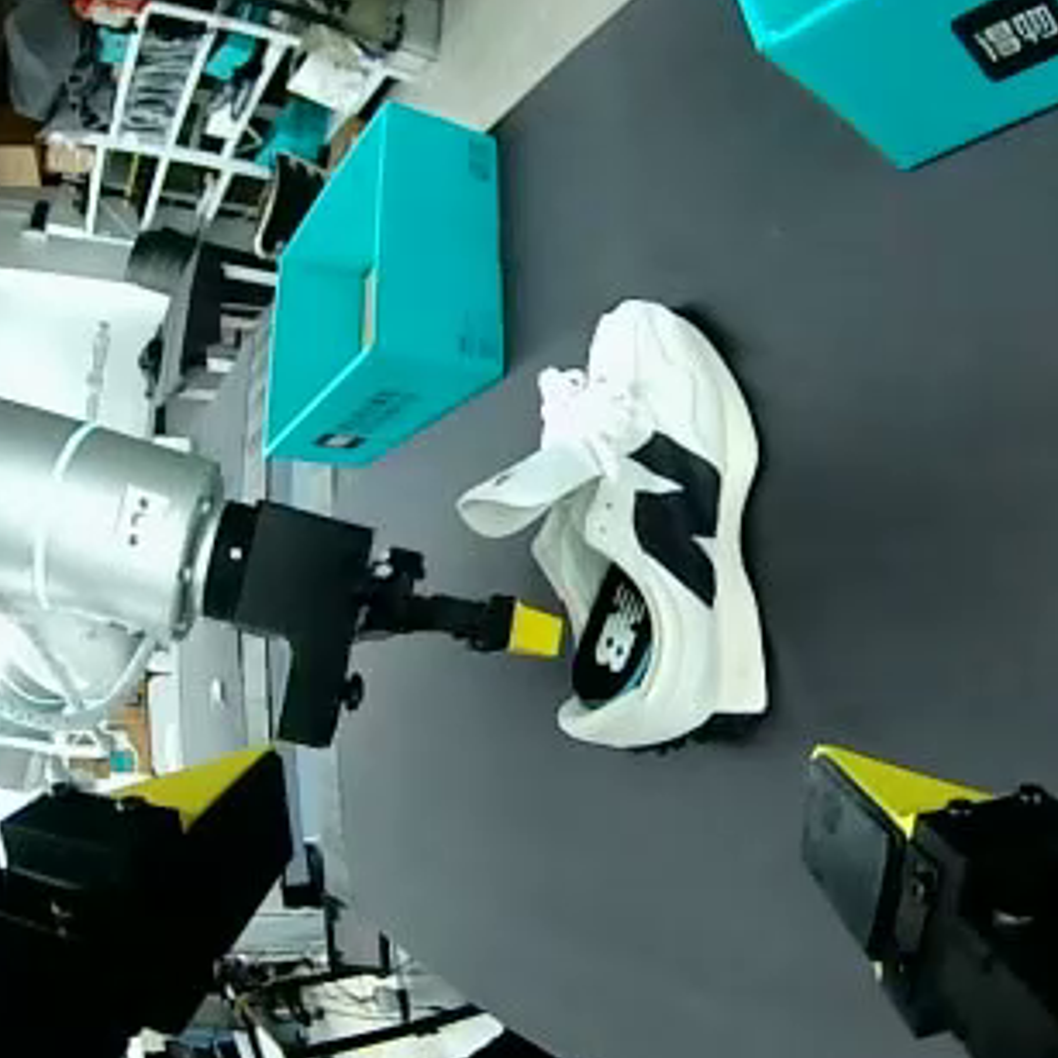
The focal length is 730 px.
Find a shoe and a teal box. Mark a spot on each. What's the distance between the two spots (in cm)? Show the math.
Shoe: pixel (639, 477), depth ≈ 41.3 cm
Teal box: pixel (394, 270), depth ≈ 63.0 cm
Gap across the image ≈ 27.5 cm
Depth gap = 63.0 - 41.3 = 21.7 cm
Straight-line distance = √(gap across the image² + depth gap²) = √(27.5² + 21.7²) = 35.0 cm
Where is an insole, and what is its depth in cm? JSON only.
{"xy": [615, 646], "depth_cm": 41.5}
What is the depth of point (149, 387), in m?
4.259
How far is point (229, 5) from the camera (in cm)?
252.9
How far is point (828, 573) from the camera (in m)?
0.392
